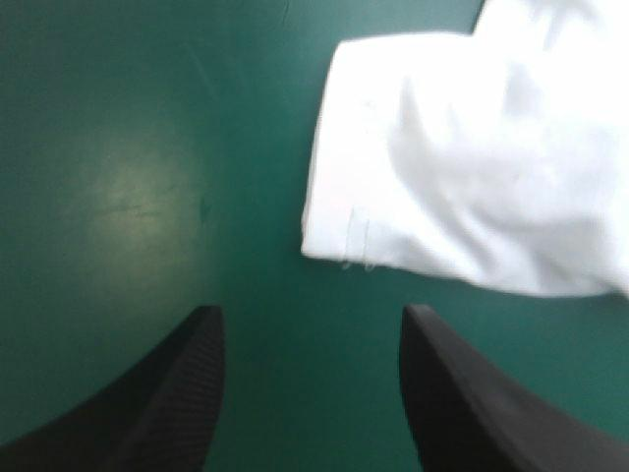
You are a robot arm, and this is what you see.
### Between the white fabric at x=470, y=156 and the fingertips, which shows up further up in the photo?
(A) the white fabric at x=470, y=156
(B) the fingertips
(A) the white fabric at x=470, y=156

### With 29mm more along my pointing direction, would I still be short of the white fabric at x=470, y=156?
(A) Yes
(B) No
(A) Yes

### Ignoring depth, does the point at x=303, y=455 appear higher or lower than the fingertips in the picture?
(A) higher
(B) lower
(B) lower

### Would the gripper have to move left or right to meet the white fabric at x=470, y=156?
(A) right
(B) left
(A) right

